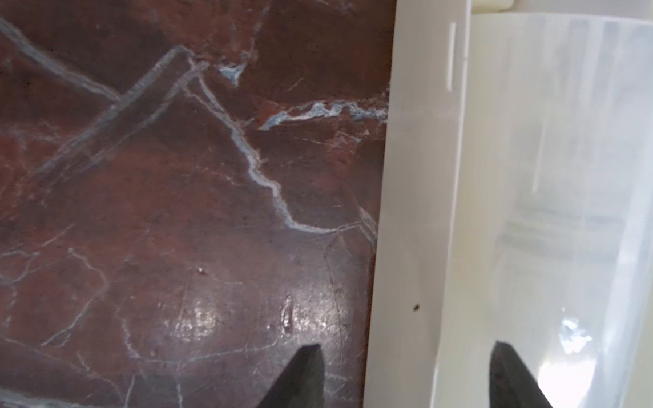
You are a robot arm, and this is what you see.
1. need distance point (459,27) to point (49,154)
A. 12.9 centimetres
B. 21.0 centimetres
A
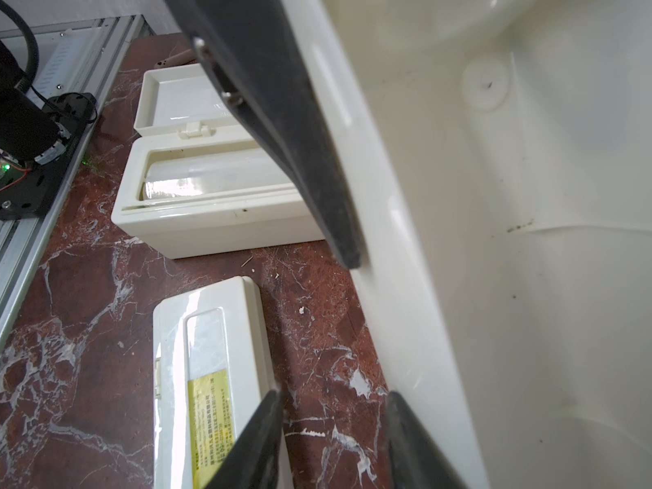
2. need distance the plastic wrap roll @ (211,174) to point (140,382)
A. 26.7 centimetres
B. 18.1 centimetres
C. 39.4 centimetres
B
